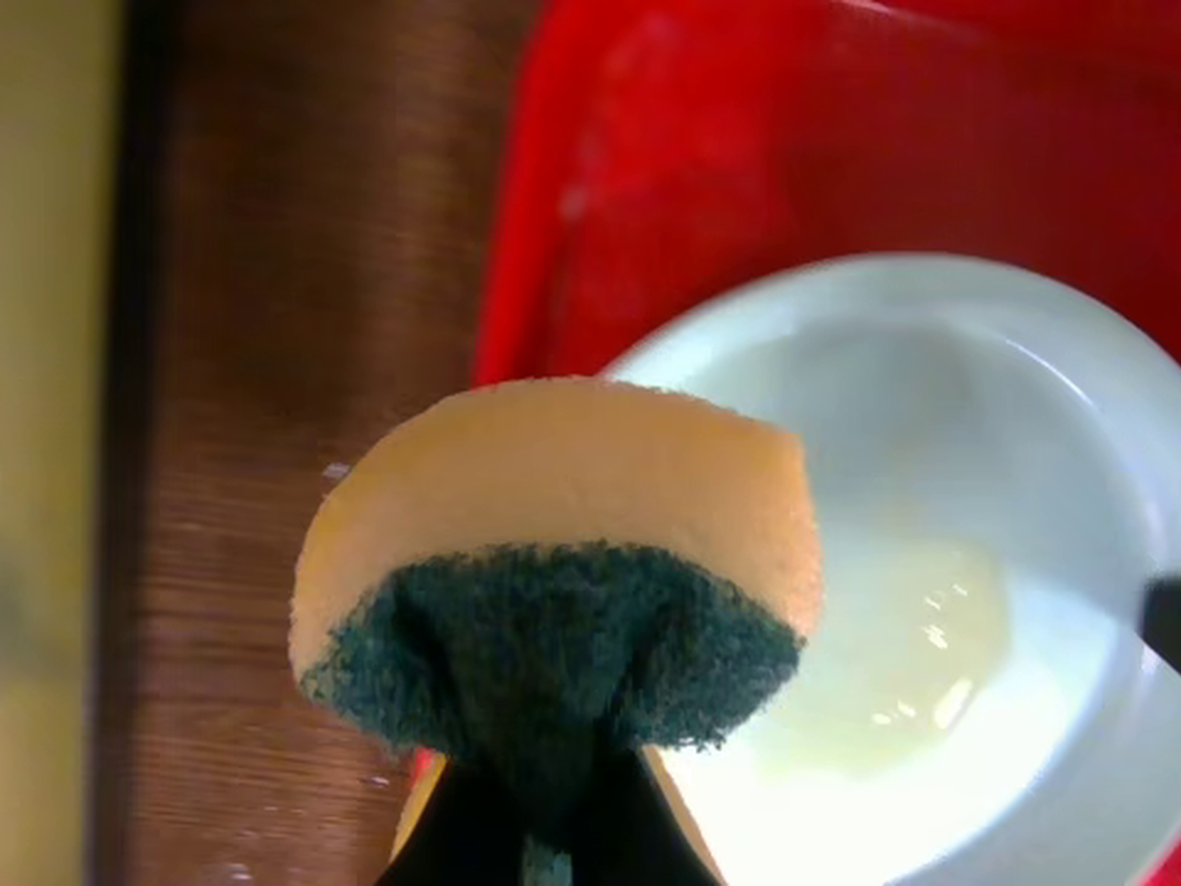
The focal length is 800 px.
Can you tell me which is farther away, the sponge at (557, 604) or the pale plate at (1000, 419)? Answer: The pale plate.
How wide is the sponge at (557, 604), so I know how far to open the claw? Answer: About 4.6 centimeters.
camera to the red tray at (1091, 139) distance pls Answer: About 17.5 centimeters.
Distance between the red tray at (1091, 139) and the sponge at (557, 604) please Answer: About 17.9 centimeters.
